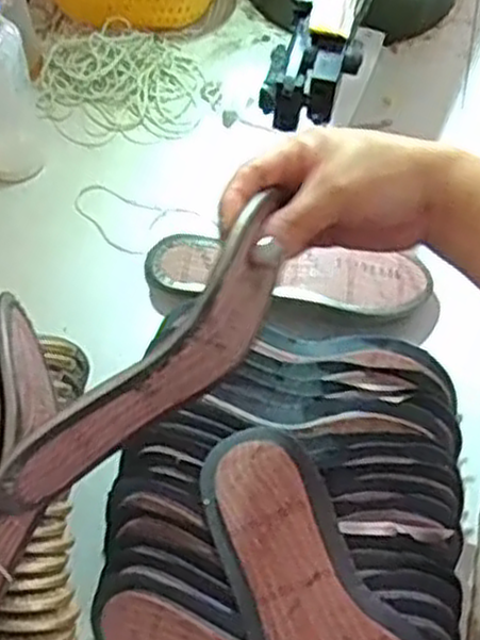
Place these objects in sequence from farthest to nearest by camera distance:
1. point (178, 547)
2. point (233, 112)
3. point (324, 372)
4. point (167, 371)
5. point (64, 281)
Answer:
point (233, 112) > point (64, 281) > point (324, 372) > point (178, 547) > point (167, 371)

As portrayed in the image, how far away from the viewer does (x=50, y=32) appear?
845mm

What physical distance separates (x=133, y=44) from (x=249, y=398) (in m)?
0.422

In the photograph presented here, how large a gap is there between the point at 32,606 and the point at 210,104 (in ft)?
1.705

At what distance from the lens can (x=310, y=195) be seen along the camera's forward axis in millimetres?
434

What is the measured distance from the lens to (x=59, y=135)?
2.545ft

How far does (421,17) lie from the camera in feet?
2.886

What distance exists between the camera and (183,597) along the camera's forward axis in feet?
1.700

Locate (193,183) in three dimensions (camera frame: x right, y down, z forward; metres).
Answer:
(-0.042, -0.122, 0.743)

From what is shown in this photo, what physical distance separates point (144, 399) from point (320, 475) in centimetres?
16.5

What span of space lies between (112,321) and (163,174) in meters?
0.156

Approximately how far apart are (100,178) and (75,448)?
395mm

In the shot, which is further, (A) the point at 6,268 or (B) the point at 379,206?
(A) the point at 6,268

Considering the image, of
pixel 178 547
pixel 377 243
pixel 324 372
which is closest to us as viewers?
pixel 377 243

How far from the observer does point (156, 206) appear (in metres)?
0.731

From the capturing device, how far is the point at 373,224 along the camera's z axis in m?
0.445

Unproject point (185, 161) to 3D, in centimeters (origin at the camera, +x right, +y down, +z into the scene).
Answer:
(-5.0, -14.6, 76.2)

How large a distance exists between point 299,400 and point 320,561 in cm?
12.1

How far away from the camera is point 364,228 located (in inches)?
17.69

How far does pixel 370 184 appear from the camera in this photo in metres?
0.431

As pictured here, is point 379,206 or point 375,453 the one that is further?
point 375,453

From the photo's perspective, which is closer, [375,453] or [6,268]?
[375,453]

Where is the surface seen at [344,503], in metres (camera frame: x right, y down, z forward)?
(0.066, 0.117, 0.527)
